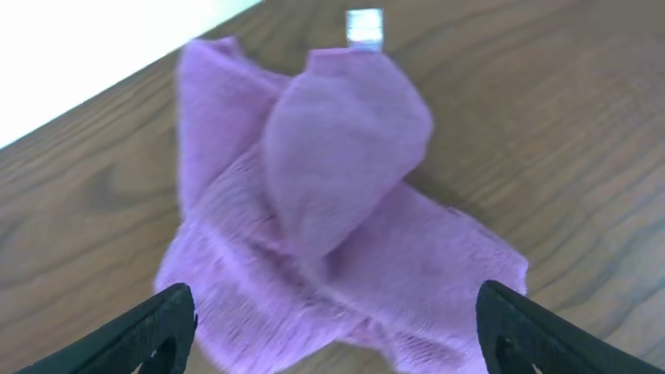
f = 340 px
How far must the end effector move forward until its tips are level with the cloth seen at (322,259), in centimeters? Around 6 cm.
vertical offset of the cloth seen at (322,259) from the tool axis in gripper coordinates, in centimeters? 3 cm down.
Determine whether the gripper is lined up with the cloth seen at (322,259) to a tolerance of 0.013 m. No.
